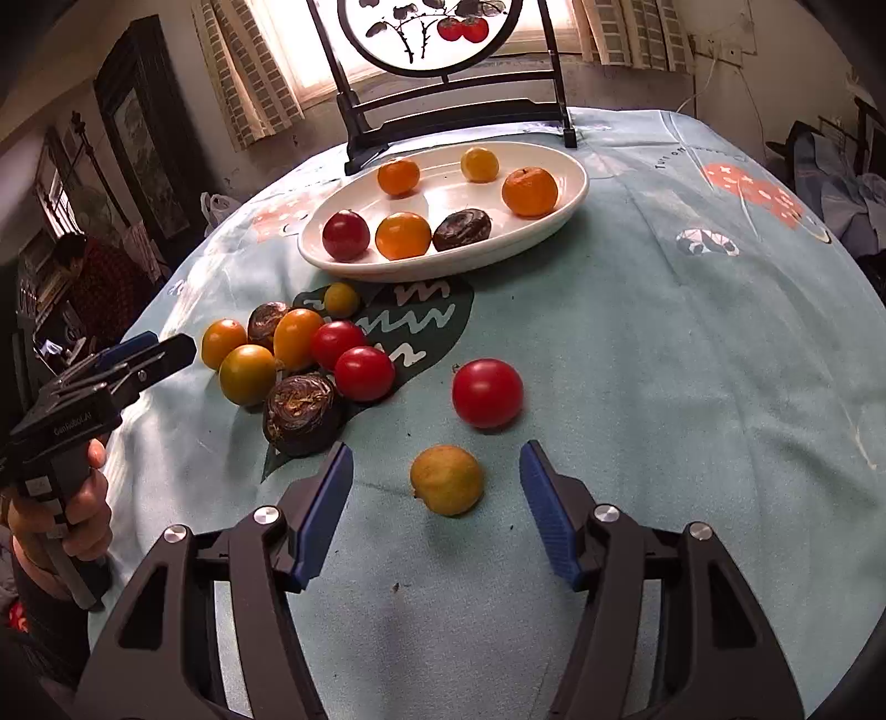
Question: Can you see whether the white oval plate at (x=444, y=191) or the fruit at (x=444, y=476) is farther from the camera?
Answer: The white oval plate.

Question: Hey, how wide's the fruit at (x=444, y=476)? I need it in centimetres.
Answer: Approximately 2.8 centimetres.

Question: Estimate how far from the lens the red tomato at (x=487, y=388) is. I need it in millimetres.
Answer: Approximately 138 millimetres.

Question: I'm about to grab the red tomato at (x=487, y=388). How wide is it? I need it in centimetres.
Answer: Approximately 3.0 centimetres.

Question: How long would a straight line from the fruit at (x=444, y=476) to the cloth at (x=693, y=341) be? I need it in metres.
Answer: Approximately 0.146 metres.

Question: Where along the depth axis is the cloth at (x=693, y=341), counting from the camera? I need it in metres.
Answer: Approximately 0.145 metres.

